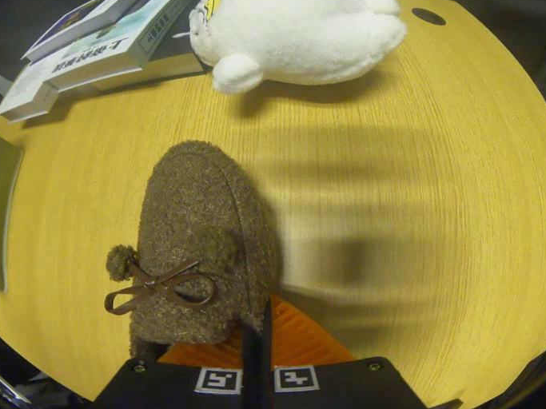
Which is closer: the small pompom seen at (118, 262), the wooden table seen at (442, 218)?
the small pompom
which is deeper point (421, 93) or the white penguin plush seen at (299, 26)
point (421, 93)
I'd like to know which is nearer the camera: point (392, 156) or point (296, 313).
point (296, 313)
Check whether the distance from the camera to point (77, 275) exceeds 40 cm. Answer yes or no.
no
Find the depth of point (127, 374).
5.8 cm
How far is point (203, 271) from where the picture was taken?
11.2 cm
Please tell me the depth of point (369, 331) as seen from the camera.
16.4 cm
